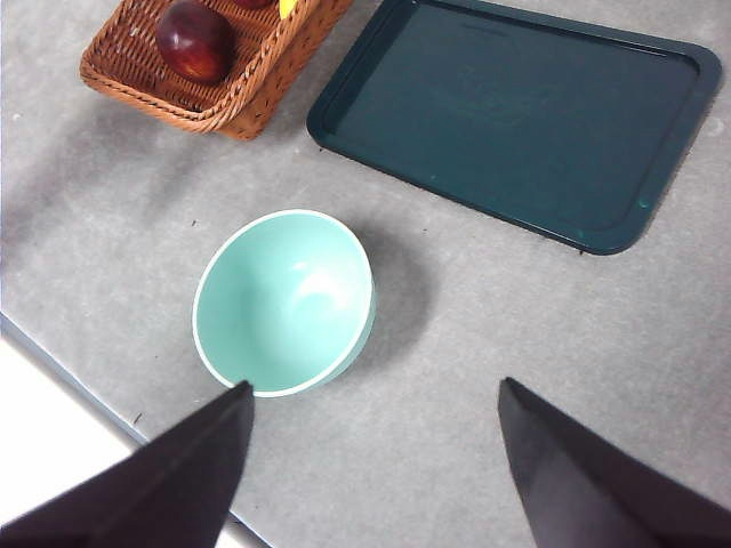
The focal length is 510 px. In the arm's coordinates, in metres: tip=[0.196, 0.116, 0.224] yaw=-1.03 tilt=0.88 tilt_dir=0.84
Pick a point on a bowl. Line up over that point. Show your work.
Bowl: at (286, 301)
Spot straight below the gripper: (490, 471)
Error right in the image ~ -0.135 m
Error up in the image ~ 0.116 m
Image right, in the arm's axes = (cos(yaw), sin(yaw)) = (cos(-1.03), sin(-1.03)) = (0.515, -0.857)
Image up, in the arm's axes = (-sin(yaw), cos(yaw)) = (0.857, 0.515)
Move = error right * image right + error up * image up = -0.135 * (0.515, -0.857) + 0.116 * (0.857, 0.515) = (0.030, 0.175) m
New position = tip + move = (0.196, 0.116) + (0.030, 0.175) = (0.226, 0.291) m
Distance to move = sqrt(0.030**2 + 0.175**2) = 0.178 m
Already lined up (within 0.02 m)? 0.178 >= 0.02, so no
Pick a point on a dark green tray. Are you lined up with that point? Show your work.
Dark green tray: at (552, 125)
Spot straight below the gripper: (490, 471)
Error right in the image ~ 0.064 m
Error up in the image ~ 0.224 m
Image right, in the arm's axes = (cos(yaw), sin(yaw)) = (cos(-1.03), sin(-1.03)) = (0.515, -0.857)
Image up, in the arm's axes = (-sin(yaw), cos(yaw)) = (0.857, 0.515)
Move = error right * image right + error up * image up = 0.064 * (0.515, -0.857) + 0.224 * (0.857, 0.515) = (0.225, 0.061) m
New position = tip + move = (0.196, 0.116) + (0.225, 0.061) = (0.421, 0.177) m
Distance to move = sqrt(0.225**2 + 0.061**2) = 0.233 m
Lined up (within 0.02 m)? 0.233 >= 0.02, so no
